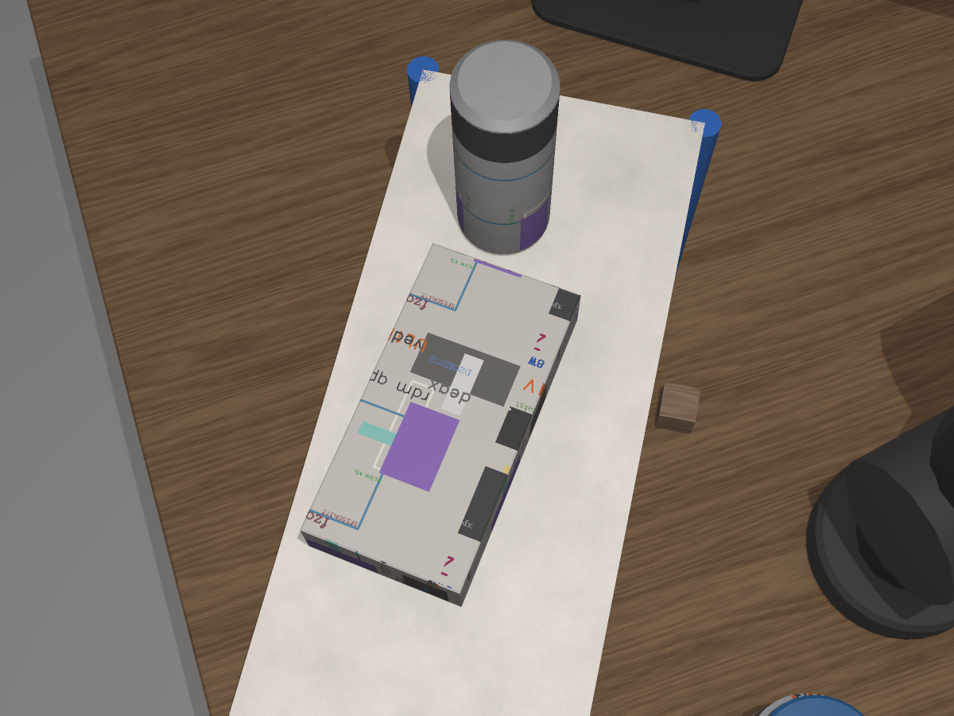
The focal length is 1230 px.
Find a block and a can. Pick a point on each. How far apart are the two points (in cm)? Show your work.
Block: pixel (677, 407), depth ≈ 89.1 cm
Can: pixel (504, 143), depth ≈ 59.2 cm
Gap across the image ≈ 19.1 cm
Depth gap = 89.1 - 59.2 = 29.9 cm
Distance = sqrt(gap across the image^2 + depth gap^2) = sqrt(19.1^2 + 29.9^2) = 35.5 cm
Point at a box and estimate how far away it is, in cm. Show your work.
Location: (443, 424)
Edges: (378, 573), (502, 267)
Apparent size = sqrt((502 - 378)^2 + (573 - 267)^2) = 330 px
Actual size ≈ 17.4 cm
Depth = focal length * actual size / apparent size = 1230 * 17.4 / 330 = 64.9 cm
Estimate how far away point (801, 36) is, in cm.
104.4
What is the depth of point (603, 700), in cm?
84.0
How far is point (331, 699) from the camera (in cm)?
61.2
